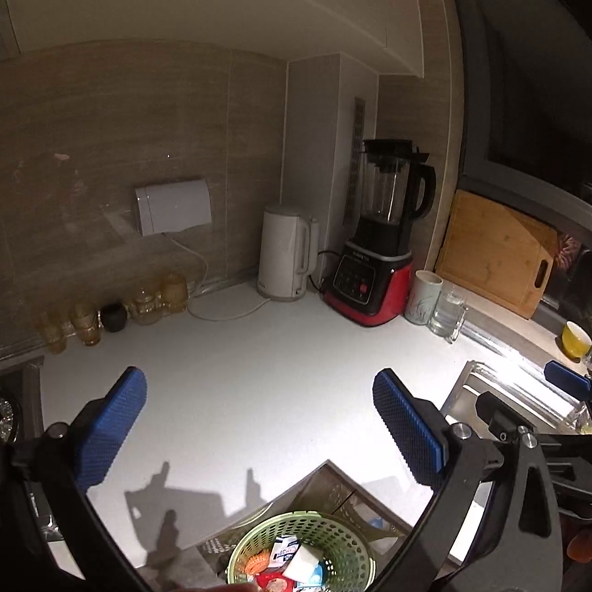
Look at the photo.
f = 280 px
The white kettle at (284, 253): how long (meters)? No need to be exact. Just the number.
0.26

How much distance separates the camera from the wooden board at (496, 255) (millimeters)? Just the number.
632

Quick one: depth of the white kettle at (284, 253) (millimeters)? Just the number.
742

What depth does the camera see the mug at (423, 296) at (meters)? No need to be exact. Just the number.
0.67

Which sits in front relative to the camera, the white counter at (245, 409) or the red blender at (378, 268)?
white counter

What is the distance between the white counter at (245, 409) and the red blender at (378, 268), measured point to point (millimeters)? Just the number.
455

